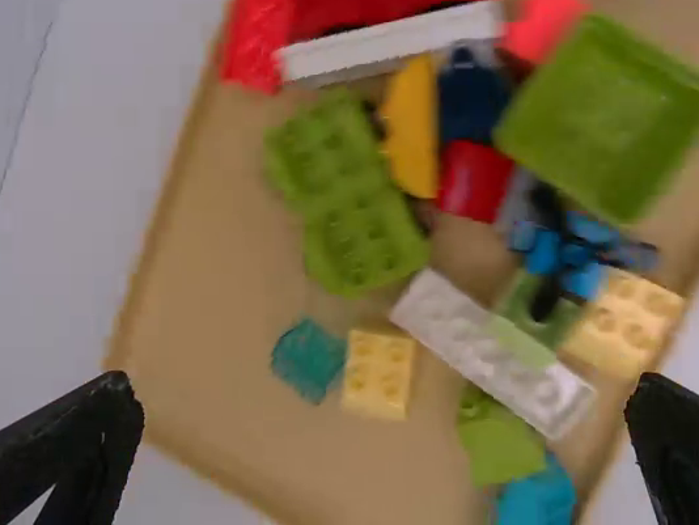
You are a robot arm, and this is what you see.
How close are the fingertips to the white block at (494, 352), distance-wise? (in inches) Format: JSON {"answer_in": 6.3}
